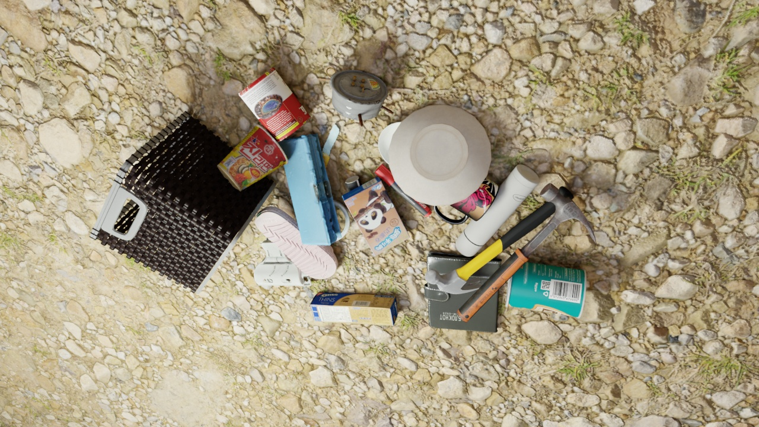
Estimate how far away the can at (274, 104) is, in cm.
105.7
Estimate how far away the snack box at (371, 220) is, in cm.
114.2
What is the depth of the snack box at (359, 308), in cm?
131.8
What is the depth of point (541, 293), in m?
1.062
